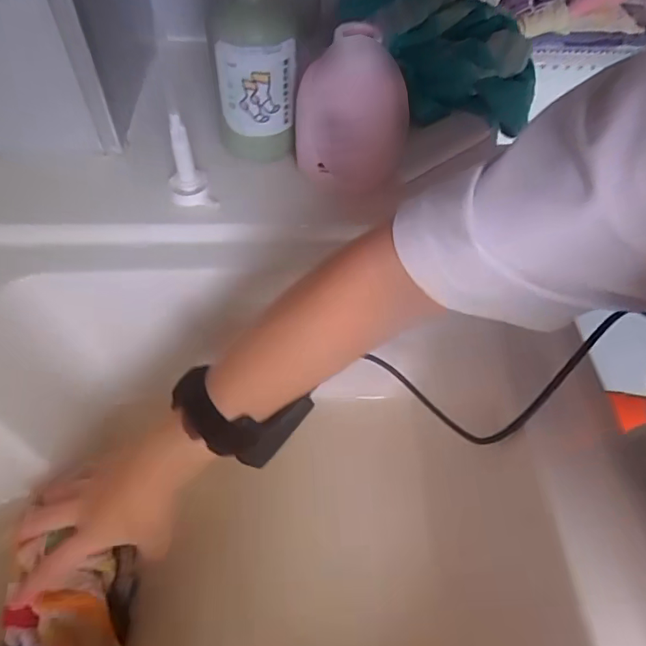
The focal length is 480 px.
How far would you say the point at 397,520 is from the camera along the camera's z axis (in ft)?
1.577

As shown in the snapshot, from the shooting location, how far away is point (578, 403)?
380mm

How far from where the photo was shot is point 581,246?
202 mm

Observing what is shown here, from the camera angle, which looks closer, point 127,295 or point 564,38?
point 127,295

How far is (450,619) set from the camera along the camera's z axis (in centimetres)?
43.9

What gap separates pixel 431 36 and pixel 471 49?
0.155ft

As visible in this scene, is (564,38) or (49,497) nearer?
(49,497)

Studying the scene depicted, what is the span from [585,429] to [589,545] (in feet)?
0.261

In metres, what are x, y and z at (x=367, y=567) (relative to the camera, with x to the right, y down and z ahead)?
(0.040, 0.224, 0.463)

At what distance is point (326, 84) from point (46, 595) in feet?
1.459

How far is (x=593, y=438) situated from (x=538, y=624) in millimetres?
173

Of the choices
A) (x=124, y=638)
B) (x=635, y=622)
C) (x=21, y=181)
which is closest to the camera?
(x=635, y=622)

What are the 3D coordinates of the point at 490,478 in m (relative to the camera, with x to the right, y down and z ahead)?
(0.160, 0.147, 0.477)

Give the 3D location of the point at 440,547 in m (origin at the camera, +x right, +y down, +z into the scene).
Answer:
(0.108, 0.207, 0.467)

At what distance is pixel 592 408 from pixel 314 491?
26.0 cm

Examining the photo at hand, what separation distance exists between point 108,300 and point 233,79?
0.689 feet

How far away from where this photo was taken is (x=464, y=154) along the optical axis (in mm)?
464

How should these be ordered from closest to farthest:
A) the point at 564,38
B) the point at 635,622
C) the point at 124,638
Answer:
the point at 635,622 < the point at 124,638 < the point at 564,38

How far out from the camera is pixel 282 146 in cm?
44.4

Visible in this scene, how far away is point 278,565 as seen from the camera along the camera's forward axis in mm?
456

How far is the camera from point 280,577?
45.2cm

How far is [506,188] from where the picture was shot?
0.685ft

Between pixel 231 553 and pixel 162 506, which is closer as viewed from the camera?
pixel 162 506
